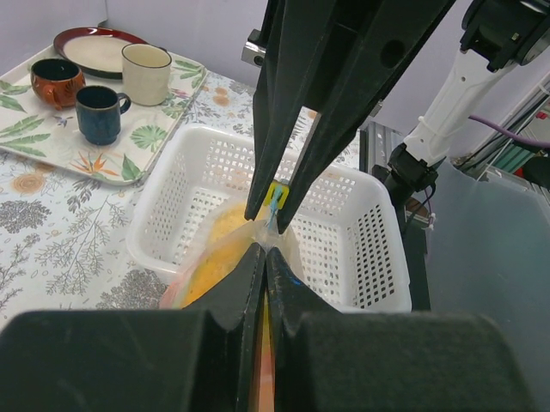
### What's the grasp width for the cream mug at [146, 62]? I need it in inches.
3.3 in

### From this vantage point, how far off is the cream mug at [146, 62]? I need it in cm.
64.2 cm

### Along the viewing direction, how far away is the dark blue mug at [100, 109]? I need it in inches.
20.0 in

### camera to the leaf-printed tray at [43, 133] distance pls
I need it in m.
0.548 m

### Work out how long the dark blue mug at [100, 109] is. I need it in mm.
92 mm

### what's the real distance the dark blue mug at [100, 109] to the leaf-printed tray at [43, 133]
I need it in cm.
12.5 cm

